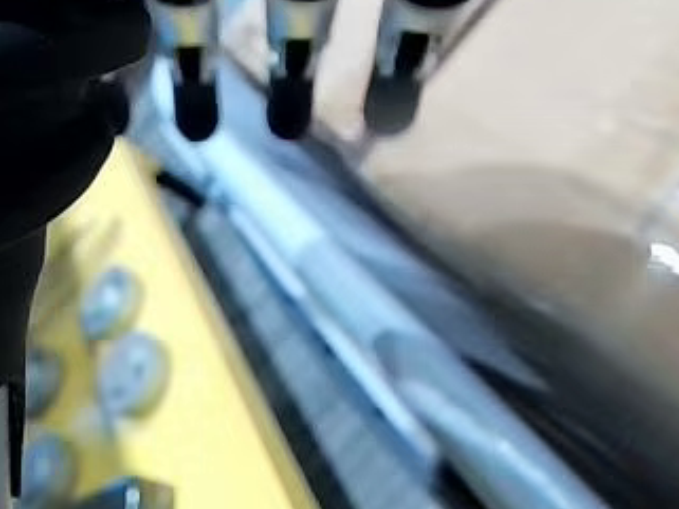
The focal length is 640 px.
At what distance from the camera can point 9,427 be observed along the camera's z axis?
8.5cm

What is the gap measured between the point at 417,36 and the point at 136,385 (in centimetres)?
56.2

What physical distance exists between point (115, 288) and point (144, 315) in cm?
6.4

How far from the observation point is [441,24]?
0.135 m

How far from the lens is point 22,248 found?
7.0 cm

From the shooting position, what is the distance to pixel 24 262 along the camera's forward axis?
0.236 feet

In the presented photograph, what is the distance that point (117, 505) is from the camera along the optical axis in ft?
1.784

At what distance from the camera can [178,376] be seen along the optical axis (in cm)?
61.0

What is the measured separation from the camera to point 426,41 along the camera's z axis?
5.47 inches

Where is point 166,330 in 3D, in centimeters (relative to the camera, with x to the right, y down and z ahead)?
(-17.2, 7.8, 63.5)

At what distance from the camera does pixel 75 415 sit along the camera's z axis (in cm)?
64.7

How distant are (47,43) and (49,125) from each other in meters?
0.012

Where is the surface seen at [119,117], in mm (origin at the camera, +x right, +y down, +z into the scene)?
(-28, -18, 80)

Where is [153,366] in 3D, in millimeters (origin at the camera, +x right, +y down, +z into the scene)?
(-182, 112, 627)

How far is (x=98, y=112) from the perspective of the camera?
6.9 cm
